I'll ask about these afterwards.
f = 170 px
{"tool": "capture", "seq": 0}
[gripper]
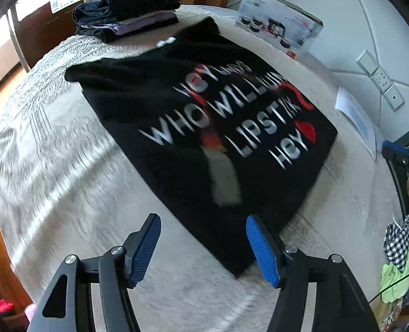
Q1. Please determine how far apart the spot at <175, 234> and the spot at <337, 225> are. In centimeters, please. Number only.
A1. 20.8

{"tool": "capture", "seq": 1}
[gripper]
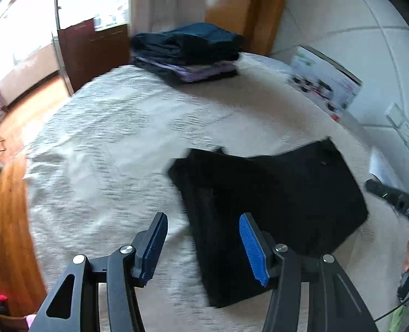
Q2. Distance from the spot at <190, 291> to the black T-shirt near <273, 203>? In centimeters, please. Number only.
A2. 13.4

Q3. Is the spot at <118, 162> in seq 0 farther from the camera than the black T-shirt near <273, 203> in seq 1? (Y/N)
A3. N

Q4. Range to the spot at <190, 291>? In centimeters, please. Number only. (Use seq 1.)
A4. 12.9

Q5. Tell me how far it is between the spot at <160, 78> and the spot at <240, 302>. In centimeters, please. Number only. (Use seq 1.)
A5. 41.9

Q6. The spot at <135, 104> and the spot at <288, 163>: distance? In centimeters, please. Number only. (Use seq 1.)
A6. 27.6

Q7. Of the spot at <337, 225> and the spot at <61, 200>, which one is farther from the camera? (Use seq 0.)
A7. spot at <337, 225>

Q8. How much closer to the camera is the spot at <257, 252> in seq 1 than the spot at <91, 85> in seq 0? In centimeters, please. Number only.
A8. 10.5

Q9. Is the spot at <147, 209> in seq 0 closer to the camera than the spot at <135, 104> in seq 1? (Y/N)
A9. Y

